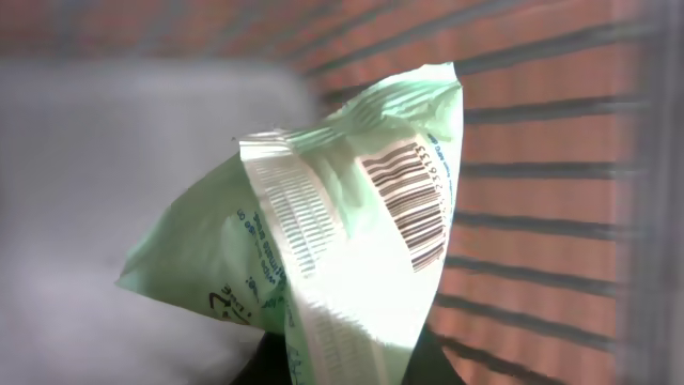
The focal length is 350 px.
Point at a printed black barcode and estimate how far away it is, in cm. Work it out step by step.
Pixel: (398, 171)
Edges: (388, 153), (438, 256)
Span in the image = √((438 − 388)² + (256 − 153)²) = 114 px
Real span ≈ 2.5 cm
Distance from the camera = focal length × real span ÷ span in the image = 350 × 2.5 ÷ 114 = 7.7 cm
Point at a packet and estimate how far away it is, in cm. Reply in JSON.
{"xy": [293, 249], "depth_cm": 6.3}
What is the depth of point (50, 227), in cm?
20.5
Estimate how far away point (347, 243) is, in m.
0.067
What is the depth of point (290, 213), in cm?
6.6
